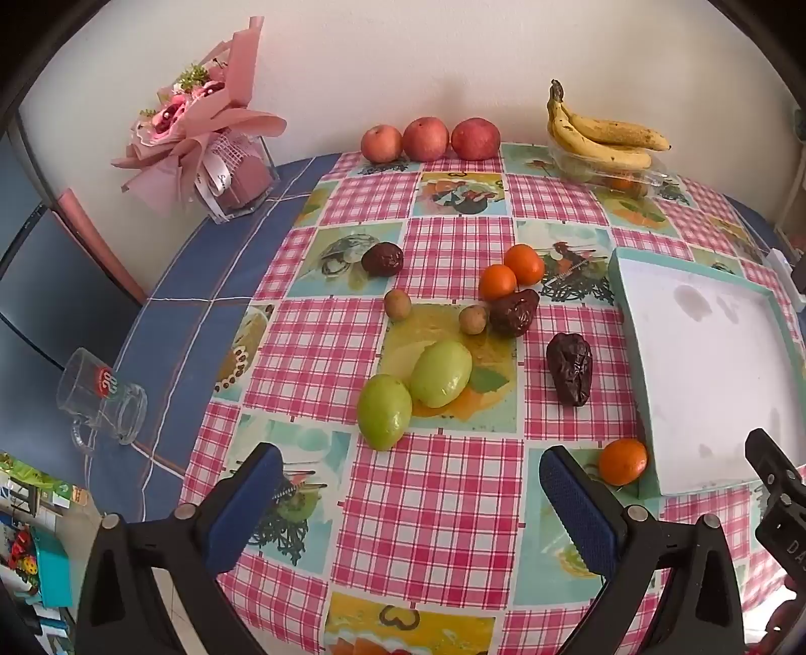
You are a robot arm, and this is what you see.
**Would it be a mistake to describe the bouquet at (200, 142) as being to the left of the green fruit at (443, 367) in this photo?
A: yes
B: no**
B

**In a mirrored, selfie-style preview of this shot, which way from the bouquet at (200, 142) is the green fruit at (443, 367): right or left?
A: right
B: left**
B

